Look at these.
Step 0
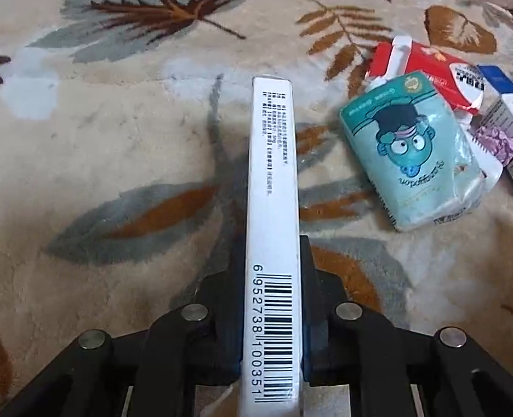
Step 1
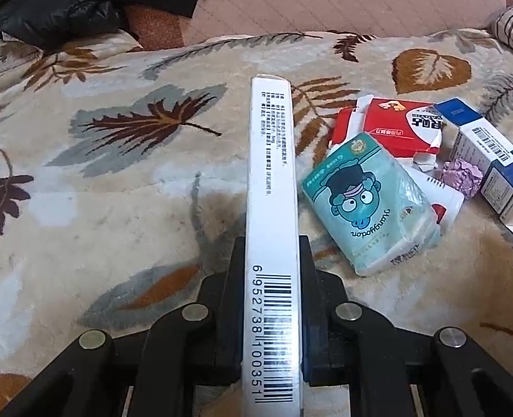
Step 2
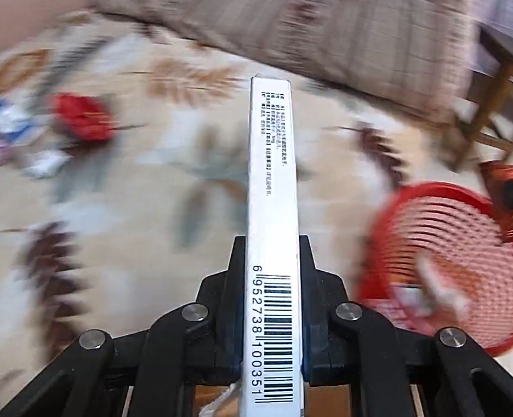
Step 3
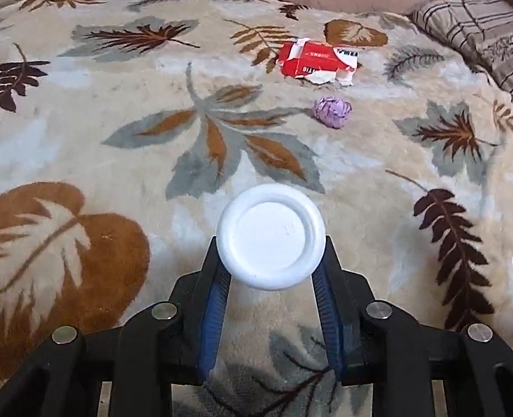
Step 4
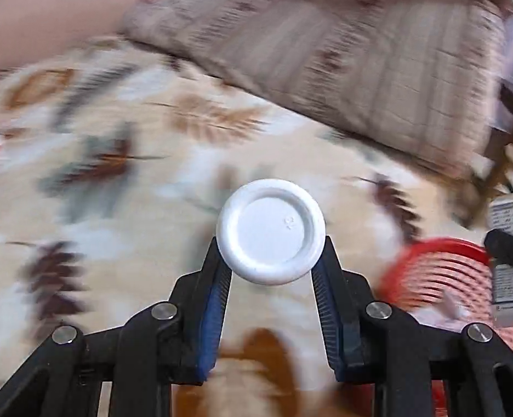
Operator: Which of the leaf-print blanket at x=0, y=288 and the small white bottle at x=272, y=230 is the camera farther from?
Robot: the leaf-print blanket
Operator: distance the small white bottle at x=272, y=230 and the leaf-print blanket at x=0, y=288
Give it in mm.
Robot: approx. 253mm
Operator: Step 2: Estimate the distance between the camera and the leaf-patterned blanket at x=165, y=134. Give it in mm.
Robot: approx. 358mm
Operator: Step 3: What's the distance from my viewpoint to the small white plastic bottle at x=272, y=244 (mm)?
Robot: approx. 101mm
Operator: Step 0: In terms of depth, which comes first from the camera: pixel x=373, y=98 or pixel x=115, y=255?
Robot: pixel x=115, y=255
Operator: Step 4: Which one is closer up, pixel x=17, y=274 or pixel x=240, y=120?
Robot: pixel x=17, y=274
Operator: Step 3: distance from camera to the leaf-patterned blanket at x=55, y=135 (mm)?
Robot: approx. 202mm
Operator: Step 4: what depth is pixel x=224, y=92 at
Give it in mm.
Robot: approx. 518mm
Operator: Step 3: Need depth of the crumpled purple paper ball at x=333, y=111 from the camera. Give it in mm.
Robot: approx. 271mm
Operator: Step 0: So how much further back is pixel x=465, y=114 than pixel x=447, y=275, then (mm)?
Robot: approx. 43mm
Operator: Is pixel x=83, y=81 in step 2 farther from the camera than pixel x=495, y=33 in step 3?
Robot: nope
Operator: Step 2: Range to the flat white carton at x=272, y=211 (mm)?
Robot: approx. 90mm
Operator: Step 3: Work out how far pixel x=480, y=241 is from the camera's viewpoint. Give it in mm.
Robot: approx. 215mm
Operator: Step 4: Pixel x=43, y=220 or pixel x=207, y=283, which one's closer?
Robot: pixel x=207, y=283
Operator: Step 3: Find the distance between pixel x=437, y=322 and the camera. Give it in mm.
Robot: approx. 167mm
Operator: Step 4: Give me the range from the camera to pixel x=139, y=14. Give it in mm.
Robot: approx. 607mm
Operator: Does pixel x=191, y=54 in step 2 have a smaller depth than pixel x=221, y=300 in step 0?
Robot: nope
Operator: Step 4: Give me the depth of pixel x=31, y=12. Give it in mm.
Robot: approx. 468mm
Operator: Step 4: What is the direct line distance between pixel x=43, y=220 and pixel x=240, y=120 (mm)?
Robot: approx. 292mm
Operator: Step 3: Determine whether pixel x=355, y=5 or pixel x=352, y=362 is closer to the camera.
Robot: pixel x=352, y=362
